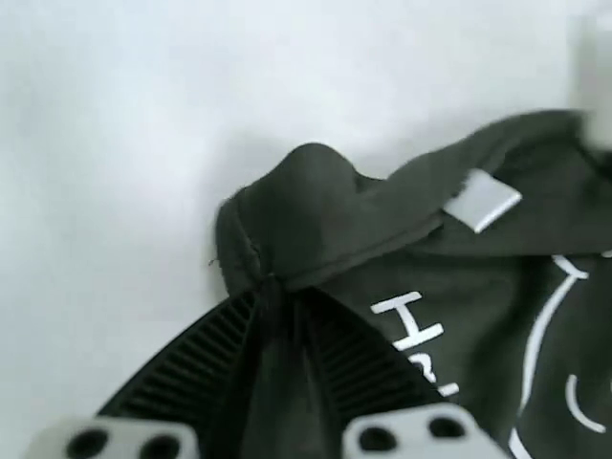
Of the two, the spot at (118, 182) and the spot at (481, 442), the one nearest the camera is the spot at (481, 442).
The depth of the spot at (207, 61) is 0.146 m.
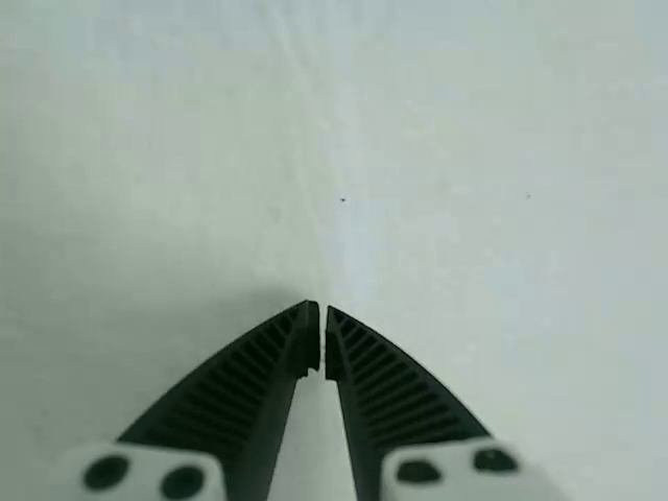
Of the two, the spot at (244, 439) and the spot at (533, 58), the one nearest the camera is the spot at (244, 439).
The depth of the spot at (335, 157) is 0.135 m.
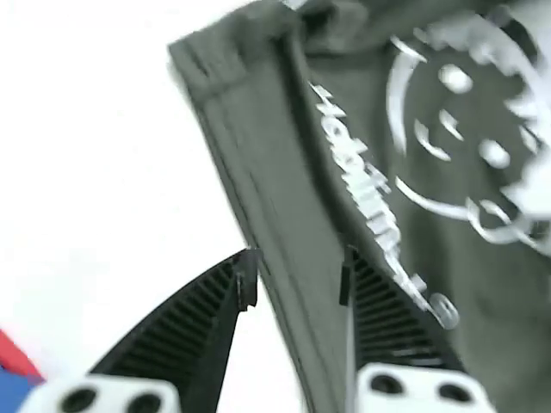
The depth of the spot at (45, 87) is 0.234 m.
